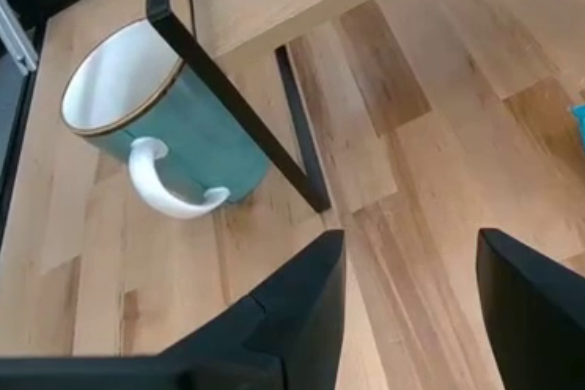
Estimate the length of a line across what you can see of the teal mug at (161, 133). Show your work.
Real size ≈ 13.3 cm
Edges: (90, 54), (222, 201)
Size in the image = √((222 - 90)² + (201 - 54)²) = 198 px
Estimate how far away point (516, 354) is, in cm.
8.5
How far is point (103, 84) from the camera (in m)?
0.343
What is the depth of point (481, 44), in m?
0.379
